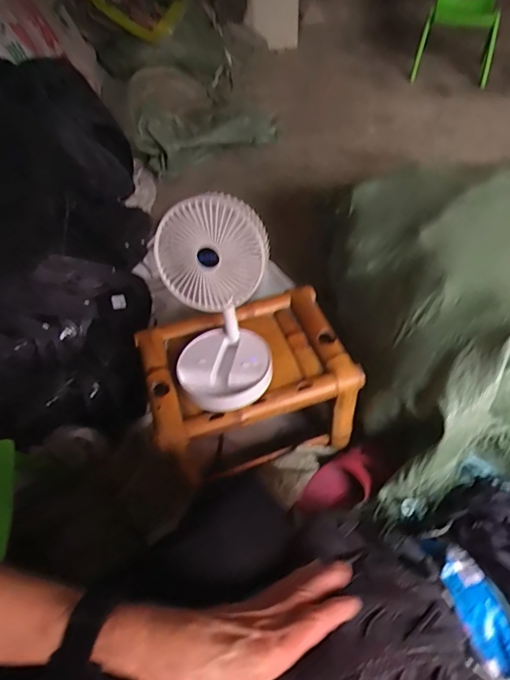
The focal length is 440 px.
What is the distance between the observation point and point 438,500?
30.01 inches

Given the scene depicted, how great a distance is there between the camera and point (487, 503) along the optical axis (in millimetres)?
696

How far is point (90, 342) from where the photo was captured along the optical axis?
894mm

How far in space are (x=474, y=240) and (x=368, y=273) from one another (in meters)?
0.208

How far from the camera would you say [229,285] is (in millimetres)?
649

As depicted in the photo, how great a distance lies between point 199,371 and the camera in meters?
0.750

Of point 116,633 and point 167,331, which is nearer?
point 116,633

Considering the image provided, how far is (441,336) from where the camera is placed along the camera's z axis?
2.330 feet

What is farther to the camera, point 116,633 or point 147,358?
point 147,358

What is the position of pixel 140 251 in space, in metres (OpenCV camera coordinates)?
(-0.337, -0.261, 1.283)

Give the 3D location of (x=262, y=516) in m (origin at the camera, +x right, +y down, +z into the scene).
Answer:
(0.007, 0.152, 0.374)

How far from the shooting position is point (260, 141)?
202.6 cm

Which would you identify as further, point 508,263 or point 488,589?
point 508,263

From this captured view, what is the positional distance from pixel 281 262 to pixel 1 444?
981mm

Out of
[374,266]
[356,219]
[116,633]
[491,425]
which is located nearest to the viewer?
[116,633]

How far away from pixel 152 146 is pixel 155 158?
0.061 m

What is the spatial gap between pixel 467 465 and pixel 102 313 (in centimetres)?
82.3

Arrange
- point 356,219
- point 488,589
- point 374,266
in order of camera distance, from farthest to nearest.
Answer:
1. point 356,219
2. point 374,266
3. point 488,589

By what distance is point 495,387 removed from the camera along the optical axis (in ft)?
2.080

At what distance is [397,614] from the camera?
0.350 m

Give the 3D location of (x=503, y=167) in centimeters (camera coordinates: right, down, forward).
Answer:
(53.9, -37.4, 94.5)

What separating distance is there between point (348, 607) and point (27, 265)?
0.716 meters

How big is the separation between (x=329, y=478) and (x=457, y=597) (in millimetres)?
287
